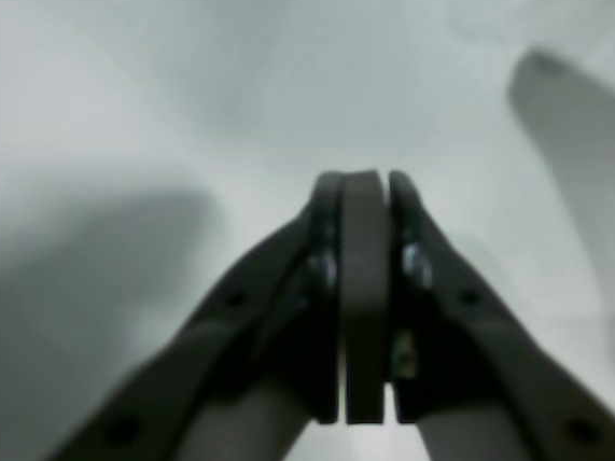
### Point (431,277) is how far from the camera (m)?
0.088 m

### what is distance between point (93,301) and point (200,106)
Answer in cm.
6.7 cm

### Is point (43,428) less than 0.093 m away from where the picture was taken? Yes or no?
No

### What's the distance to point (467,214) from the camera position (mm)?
164 mm

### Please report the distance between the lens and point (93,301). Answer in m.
0.182 m

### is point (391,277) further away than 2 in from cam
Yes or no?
Yes

